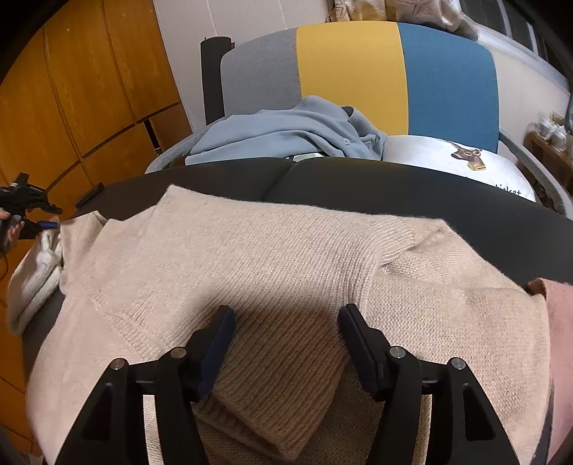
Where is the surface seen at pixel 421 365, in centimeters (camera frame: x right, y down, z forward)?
(4.9, 4.2, 6.2)

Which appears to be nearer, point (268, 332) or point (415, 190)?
point (268, 332)

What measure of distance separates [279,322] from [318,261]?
45 millimetres

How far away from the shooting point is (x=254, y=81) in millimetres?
707

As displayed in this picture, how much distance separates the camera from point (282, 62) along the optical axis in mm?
616

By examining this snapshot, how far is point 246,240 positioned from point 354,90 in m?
0.729

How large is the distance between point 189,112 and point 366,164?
4.850 ft

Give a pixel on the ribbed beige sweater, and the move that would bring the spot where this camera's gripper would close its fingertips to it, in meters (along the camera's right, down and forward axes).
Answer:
(286, 257), offset (-0.001, -0.032, 0.014)

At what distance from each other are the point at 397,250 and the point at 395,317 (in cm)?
4.6

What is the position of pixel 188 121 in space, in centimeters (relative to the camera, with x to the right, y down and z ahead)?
(-68.5, -91.0, 124.3)

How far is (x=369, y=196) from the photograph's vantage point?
22.0cm

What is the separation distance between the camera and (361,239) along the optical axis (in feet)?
0.444

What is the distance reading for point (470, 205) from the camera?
18.1 cm

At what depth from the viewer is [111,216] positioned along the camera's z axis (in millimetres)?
348

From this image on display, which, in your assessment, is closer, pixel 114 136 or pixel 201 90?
pixel 114 136

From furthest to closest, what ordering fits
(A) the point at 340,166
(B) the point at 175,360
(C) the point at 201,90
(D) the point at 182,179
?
(C) the point at 201,90
(D) the point at 182,179
(A) the point at 340,166
(B) the point at 175,360

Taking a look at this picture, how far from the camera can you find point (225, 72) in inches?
28.74

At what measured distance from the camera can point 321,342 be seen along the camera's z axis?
4.12 inches
